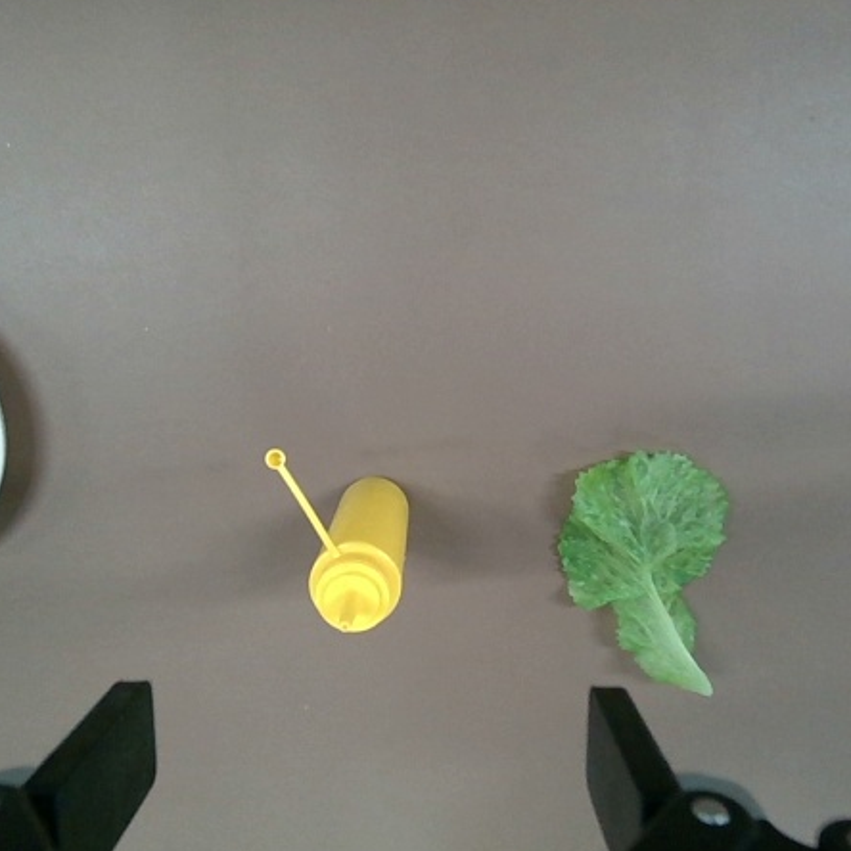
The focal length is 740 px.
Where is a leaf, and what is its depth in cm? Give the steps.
Position in the image: (644, 526)
Edges: (631, 651), (649, 452)
Span in the image = √((649 - 631)² + (651 - 452)²) = 200 px
Real span ≈ 13.8 cm
Distance from the camera = focal length · real span / span in the image = 740 · 13.8 / 200 = 51.1 cm
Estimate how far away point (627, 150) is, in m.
0.471
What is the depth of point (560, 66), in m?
0.462
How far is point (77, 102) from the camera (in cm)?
46.7
